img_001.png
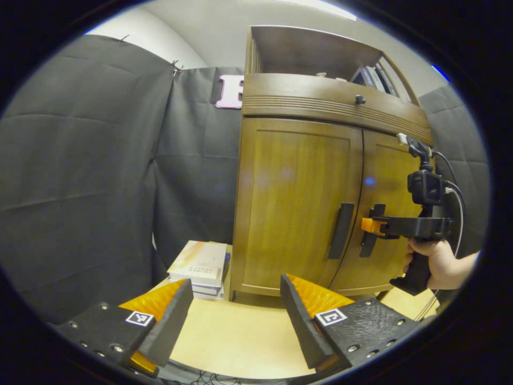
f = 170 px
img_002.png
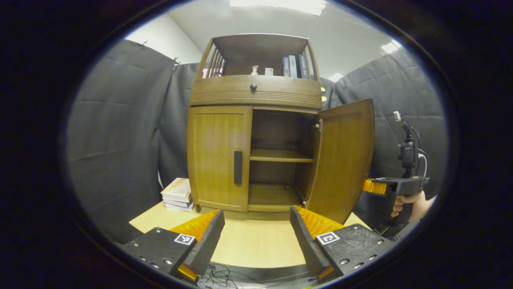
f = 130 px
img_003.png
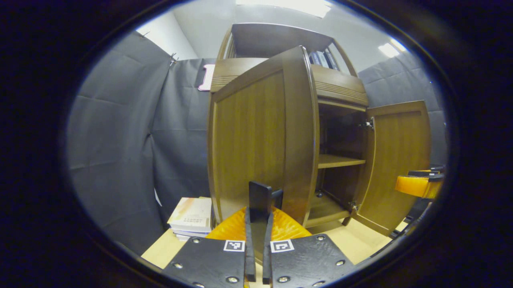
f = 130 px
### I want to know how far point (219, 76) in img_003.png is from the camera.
Looks like 33.7 cm.

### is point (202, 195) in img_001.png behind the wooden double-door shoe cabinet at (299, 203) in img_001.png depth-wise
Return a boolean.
True

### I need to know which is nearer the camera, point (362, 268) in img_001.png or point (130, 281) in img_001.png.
Should be point (362, 268) in img_001.png.

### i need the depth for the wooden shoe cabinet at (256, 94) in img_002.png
It's 41.6 cm away.

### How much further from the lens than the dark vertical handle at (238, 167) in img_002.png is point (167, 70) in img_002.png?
By about 27.3 cm.

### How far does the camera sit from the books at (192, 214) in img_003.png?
It's roughly 44.2 cm from the lens.

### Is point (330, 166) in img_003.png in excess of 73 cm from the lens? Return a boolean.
False

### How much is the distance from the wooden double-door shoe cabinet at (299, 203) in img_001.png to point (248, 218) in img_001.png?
Looks like 12.8 cm.

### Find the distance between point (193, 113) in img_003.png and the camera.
Approximately 86.6 cm.

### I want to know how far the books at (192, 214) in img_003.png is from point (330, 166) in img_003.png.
approx 60.5 cm

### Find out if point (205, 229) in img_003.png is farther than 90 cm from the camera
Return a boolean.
False

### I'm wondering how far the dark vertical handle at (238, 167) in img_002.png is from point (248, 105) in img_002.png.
Around 24.3 cm, point to point.

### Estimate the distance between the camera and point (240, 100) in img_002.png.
The depth is 41.7 cm.

